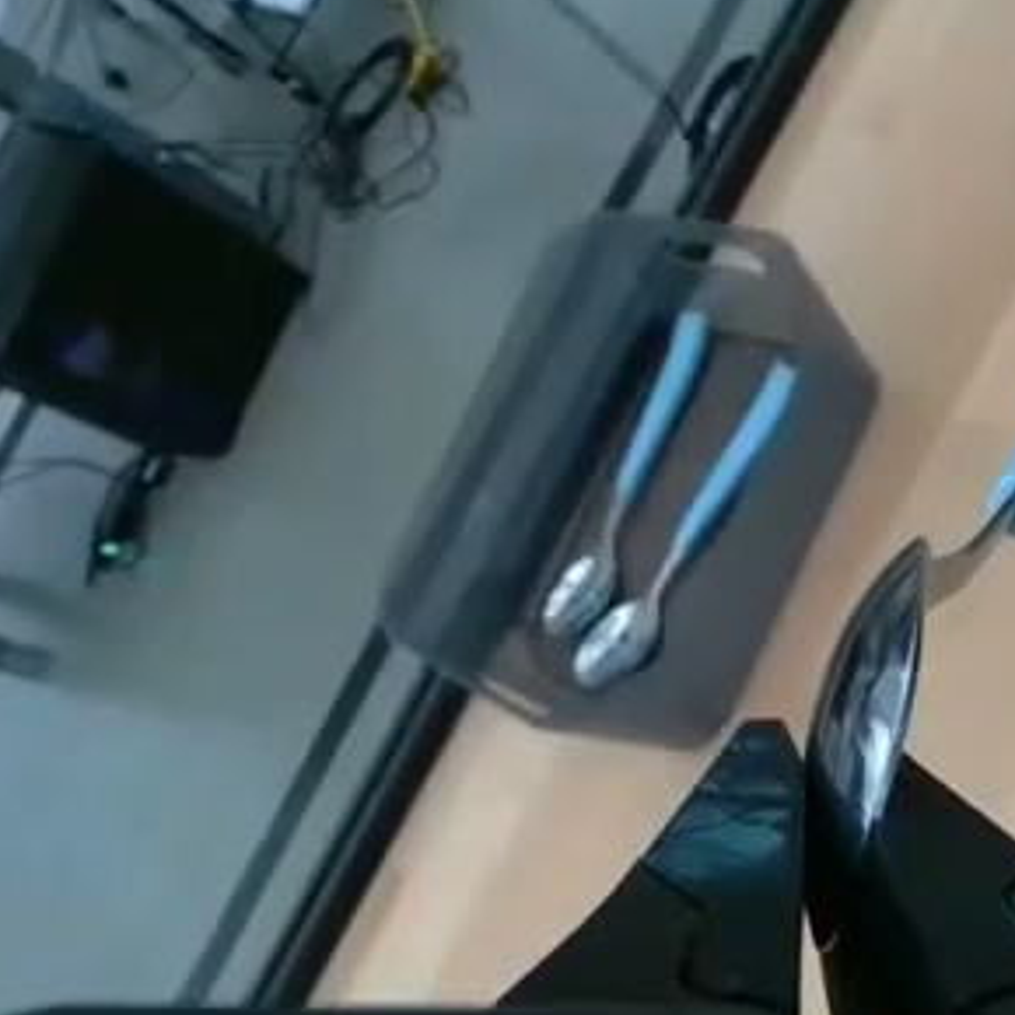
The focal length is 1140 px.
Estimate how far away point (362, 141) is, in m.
2.489
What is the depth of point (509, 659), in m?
0.512
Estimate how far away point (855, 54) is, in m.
0.527
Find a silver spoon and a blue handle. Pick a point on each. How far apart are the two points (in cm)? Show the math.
Silver spoon: at (582, 589), depth ≈ 50.0 cm
Blue handle: at (691, 330), depth ≈ 50.9 cm
Difference across the image ≈ 12.5 cm
Depth difference = 50.9 − 50.0 = 0.9 cm
Straight-line distance = √(difference across the image² + depth difference²) = √(12.5² + 0.9²) = 12.5 cm
